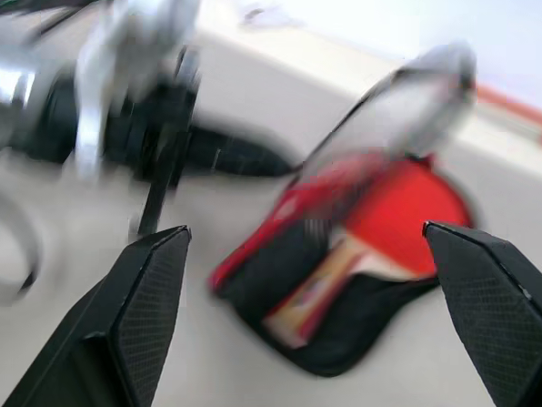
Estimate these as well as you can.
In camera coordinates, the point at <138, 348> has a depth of 68 mm.
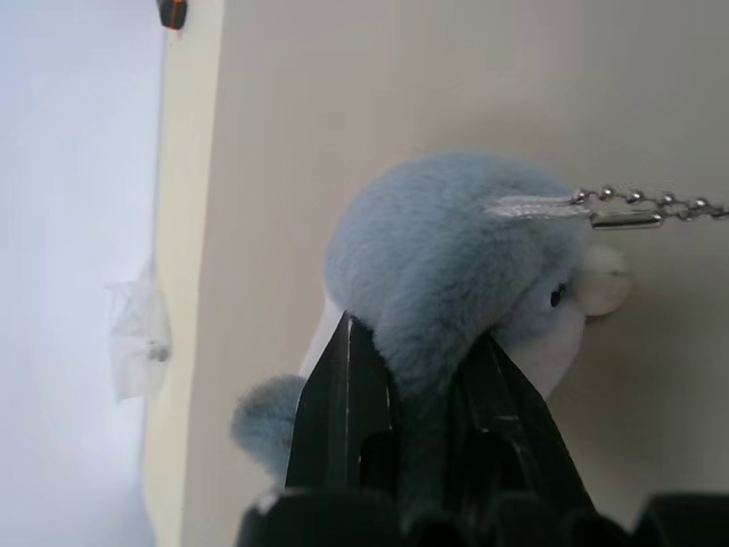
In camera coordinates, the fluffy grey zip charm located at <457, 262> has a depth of 68 mm.
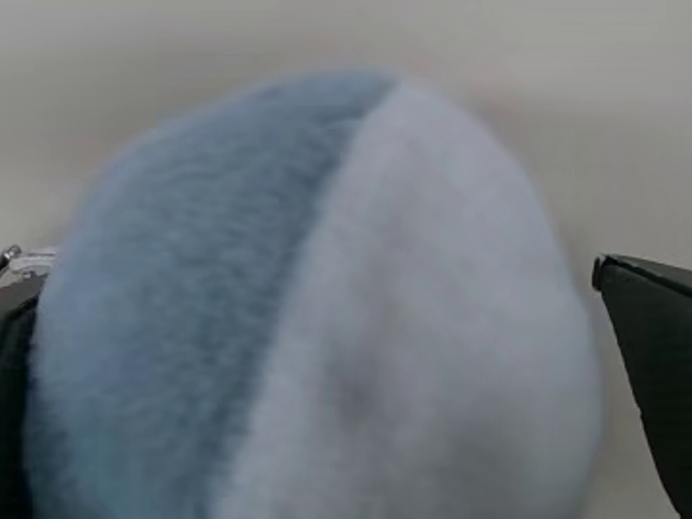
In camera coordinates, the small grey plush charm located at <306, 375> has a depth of 68 mm.
